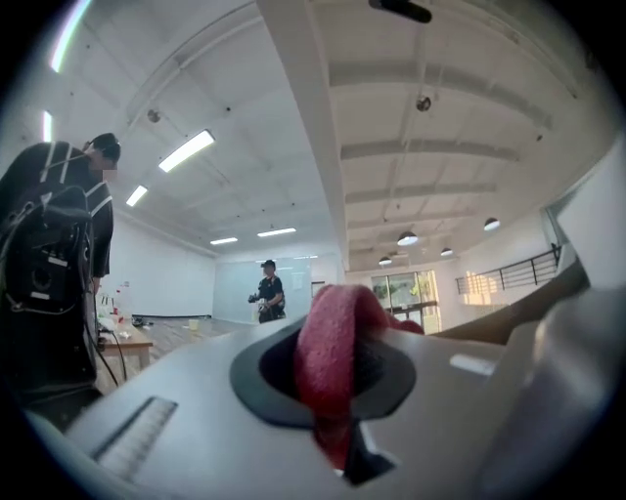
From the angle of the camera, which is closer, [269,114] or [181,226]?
[269,114]

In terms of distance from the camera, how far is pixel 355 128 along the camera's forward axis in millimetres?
2242

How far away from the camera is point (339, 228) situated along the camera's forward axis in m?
2.440

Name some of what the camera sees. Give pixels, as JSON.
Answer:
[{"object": "red cloth", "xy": [338, 351]}, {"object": "person", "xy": [101, 217]}]

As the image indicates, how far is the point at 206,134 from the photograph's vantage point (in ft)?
4.165

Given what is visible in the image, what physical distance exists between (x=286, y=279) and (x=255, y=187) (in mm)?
3063

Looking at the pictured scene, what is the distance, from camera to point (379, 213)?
4807 millimetres

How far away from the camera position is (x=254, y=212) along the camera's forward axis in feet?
14.991

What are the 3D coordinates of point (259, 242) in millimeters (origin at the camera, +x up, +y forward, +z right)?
(44, 5682, -2214)

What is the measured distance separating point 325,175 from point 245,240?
17.812ft

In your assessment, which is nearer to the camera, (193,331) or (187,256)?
(193,331)

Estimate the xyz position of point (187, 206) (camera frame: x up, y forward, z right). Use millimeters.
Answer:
(1187, 3741, -4058)

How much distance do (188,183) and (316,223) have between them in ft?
13.544

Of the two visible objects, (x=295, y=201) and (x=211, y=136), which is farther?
(x=295, y=201)

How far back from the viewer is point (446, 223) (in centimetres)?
515.8

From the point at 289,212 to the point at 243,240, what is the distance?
2708 millimetres

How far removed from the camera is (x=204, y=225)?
4949 millimetres

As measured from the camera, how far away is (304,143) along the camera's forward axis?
2.507 meters
